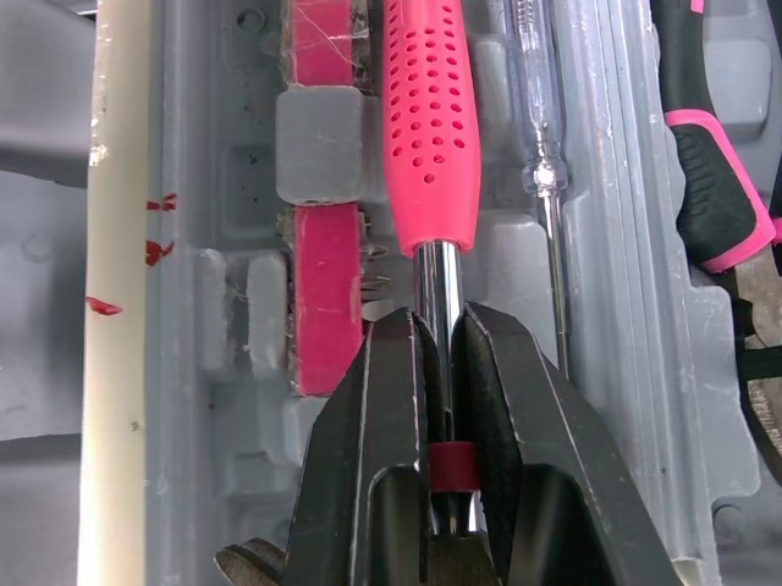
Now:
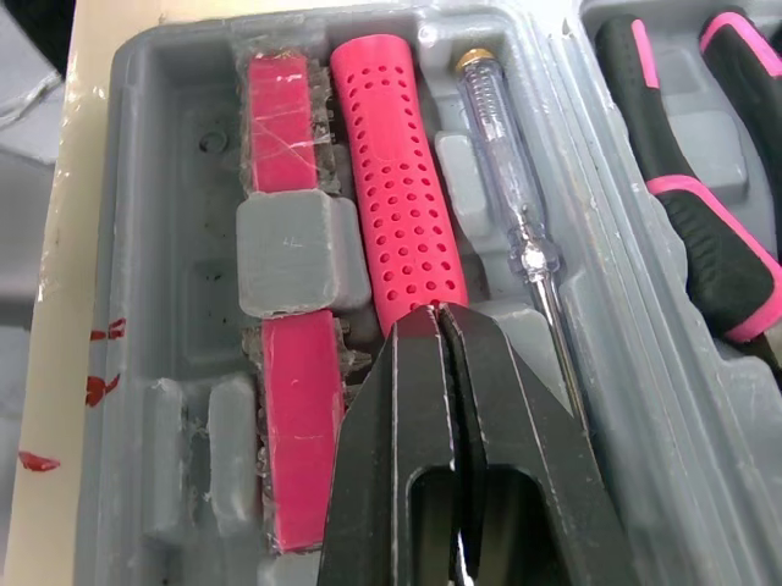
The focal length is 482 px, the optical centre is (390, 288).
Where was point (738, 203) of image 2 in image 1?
[750, 141]
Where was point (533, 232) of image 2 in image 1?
[549, 150]
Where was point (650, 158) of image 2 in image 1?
[675, 87]
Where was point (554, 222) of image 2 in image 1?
[570, 142]
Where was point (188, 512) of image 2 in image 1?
[229, 358]
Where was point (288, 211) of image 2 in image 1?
[325, 106]
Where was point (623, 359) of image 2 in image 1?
[606, 275]
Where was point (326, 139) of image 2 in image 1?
[365, 34]
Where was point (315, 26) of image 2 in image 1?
out of view
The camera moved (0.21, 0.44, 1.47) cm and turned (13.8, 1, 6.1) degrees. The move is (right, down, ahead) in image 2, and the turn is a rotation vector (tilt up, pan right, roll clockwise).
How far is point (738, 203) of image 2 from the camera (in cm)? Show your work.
Match in image 1: (750, 141)
Lens distortion: small
With the camera's turn undone = (750, 141) rotated by (-13.8, -1, -6.1) degrees = (709, 228)
Shift in x = 709 - 738 = -29 px
Pixels from centre = 709 - 390 = 319 px
Depth = (focal length * move right - pixels from centre * move ahead) / shift = (482 * 0.21 - 319 * 1.47) / (-29) = (101.22 - 468.93) / (-29) = -367.71 / (-29) = 12.7 cm
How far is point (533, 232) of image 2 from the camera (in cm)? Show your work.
Match in image 1: (549, 150)
Lens distortion: small
With the camera's turn undone = (549, 150) rotated by (-13.8, -1, -6.1) degrees = (525, 255)
Shift in y = 255 - 232 = 23 px
Pixels from centre = 255 - 288 = -33 px
Depth = (focal length * move down - pixels from centre * move ahead) / shift = (482 * 0.44 - (-33) * 1.47) / 23 = (212.08 - (-48.51)) / 23 = 260.59 / 23 = 11.3 cm
